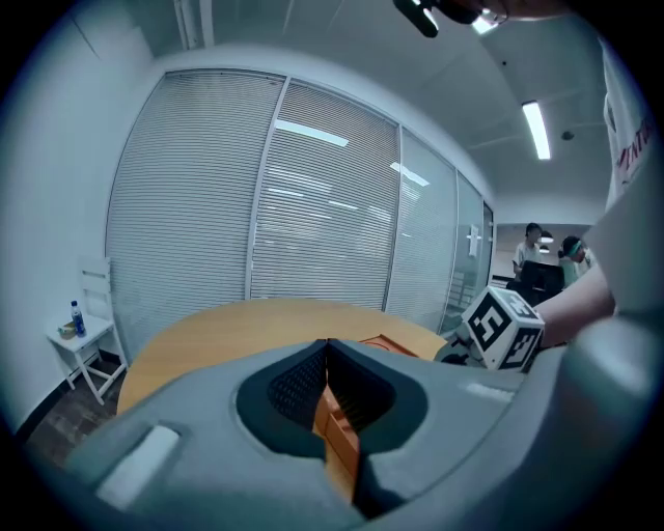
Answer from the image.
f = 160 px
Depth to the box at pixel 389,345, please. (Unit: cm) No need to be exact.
roughly 37 cm
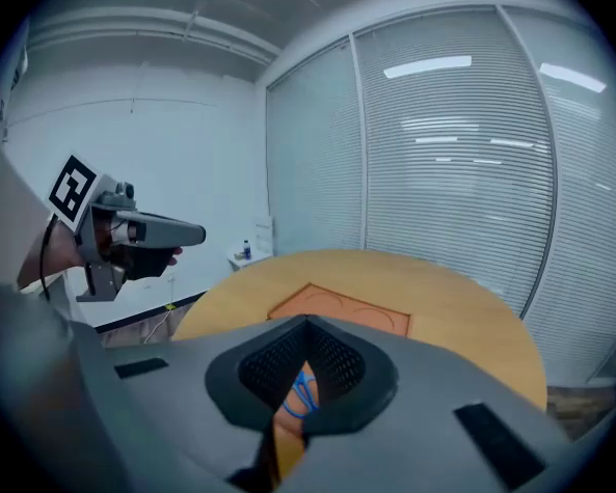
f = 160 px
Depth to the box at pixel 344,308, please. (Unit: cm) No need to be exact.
roughly 31 cm
